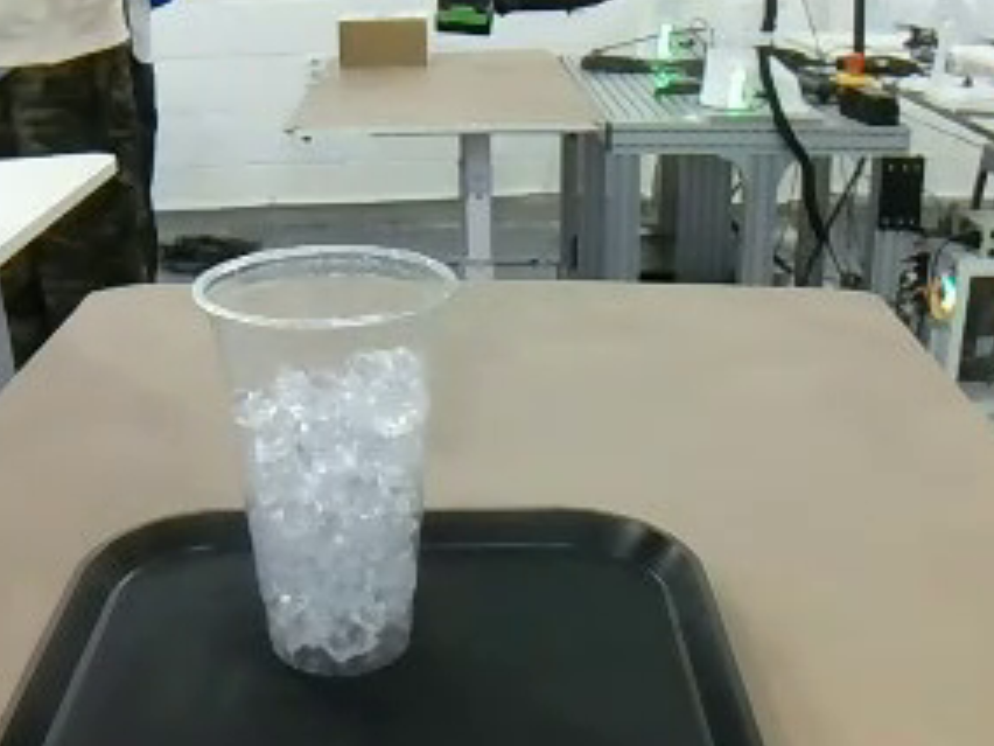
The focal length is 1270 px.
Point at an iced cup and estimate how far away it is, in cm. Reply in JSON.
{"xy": [327, 376], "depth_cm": 42.1}
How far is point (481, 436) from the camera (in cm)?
67.4
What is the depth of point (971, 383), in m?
2.621
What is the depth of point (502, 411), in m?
0.705
